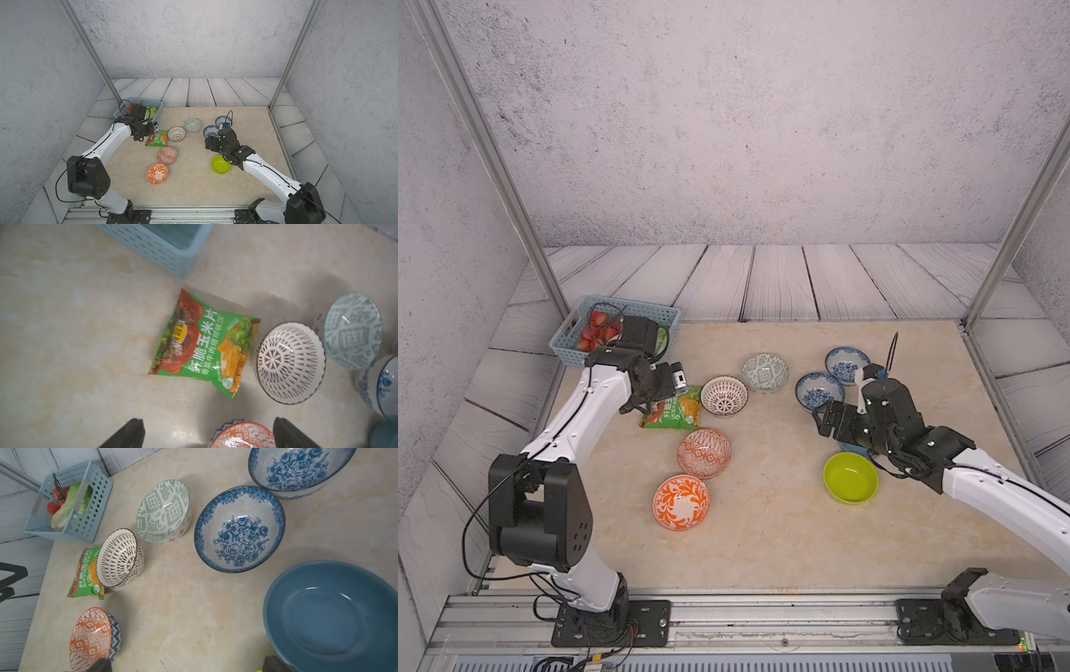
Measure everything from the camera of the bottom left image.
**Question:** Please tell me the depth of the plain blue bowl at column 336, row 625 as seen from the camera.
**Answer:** About 18.7 cm.

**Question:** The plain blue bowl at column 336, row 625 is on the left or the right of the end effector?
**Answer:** Right.

